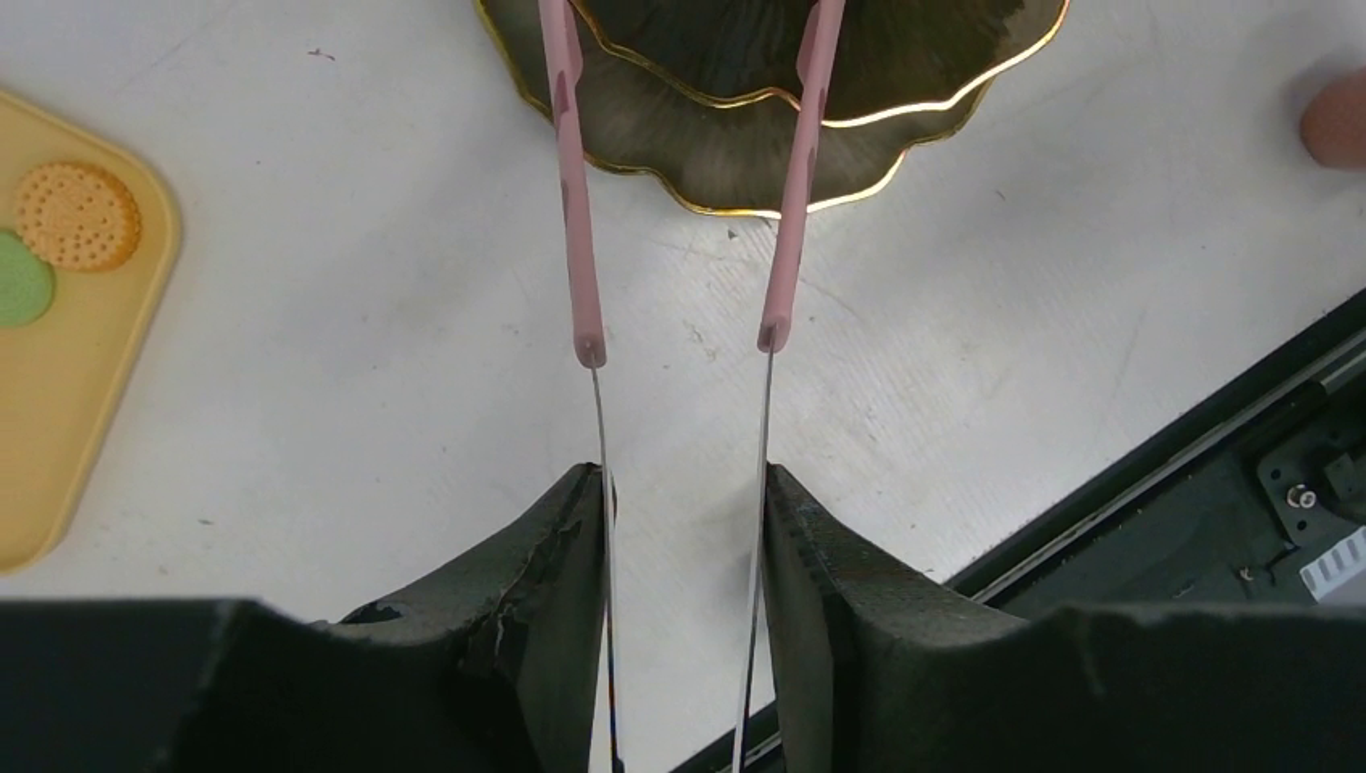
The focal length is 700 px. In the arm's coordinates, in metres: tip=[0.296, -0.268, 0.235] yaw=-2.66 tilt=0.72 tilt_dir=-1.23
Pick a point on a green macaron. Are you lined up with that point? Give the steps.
Green macaron: pixel (26, 274)
Where the gripper would land, going straight down: (642, 360)
Offset right in the picture ≈ -0.278 m
Offset up in the picture ≈ 0.044 m
Picture right, in the arm's axes = (cos(yaw), sin(yaw)) = (cos(-2.66), sin(-2.66)) = (-0.886, -0.463)
Picture up, in the arm's axes = (-sin(yaw), cos(yaw)) = (0.463, -0.886)
Move = offset right × picture right + offset up × picture up = -0.278 × (-0.886, -0.463) + 0.044 × (0.463, -0.886) = (0.267, 0.090) m
Target = tip + move = (0.296, -0.268) + (0.267, 0.090) = (0.563, -0.178) m
Length of the move = √(0.267² + 0.090²) = 0.282 m
Lined up (within 0.02 m)? 0.282 ≥ 0.02, so no
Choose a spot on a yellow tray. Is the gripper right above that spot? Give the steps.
Yellow tray: pixel (68, 355)
Where the gripper would land, going straight down: (642, 360)
Offset right in the picture ≈ -0.273 m
Offset up in the picture ≈ 0.006 m
Picture right, in the arm's axes = (cos(yaw), sin(yaw)) = (cos(-2.66), sin(-2.66)) = (-0.886, -0.463)
Picture up, in the arm's axes = (-sin(yaw), cos(yaw)) = (0.463, -0.886)
Move = offset right × picture right + offset up × picture up = -0.273 × (-0.886, -0.463) + 0.006 × (0.463, -0.886) = (0.245, 0.121) m
Target = tip + move = (0.296, -0.268) + (0.245, 0.121) = (0.541, -0.147) m
Length of the move = √(0.245² + 0.121²) = 0.273 m
Lined up (within 0.02 m)? 0.273 ≥ 0.02, so no
